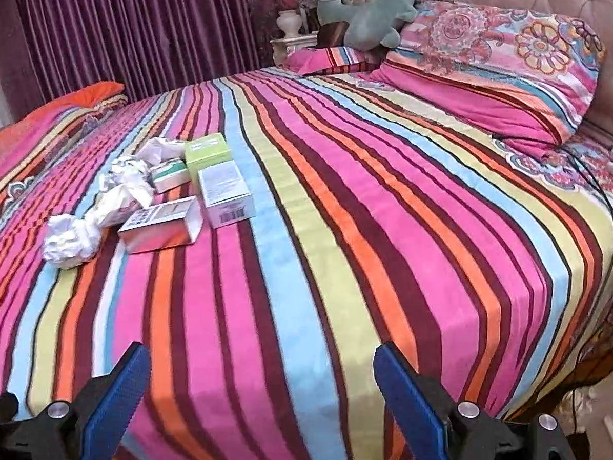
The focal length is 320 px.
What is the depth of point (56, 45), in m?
1.990
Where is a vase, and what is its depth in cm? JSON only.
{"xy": [289, 20], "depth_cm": 169.0}
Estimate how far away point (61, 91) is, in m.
2.281
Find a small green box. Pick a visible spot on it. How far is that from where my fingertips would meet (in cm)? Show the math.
Where the fingertips would meet: at (267, 347), depth ≈ 12.9 cm
Small green box: at (209, 150), depth ≈ 37.6 cm
Ahead = object depth - fingertip depth = 37.6 - 12.9 = 24.7 cm
Right of the fingertips ≈ -7.1 cm
Down from the fingertips ≈ -17.6 cm
Straight-line distance = √(ahead² + right² + down²) = √(24.7² + (-7.1)² + (-17.6)²) = 31.1 cm
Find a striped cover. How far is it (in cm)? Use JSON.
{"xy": [394, 224], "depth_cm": 27.6}
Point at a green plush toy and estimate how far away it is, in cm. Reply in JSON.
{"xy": [371, 20], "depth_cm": 77.3}
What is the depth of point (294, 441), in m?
0.220
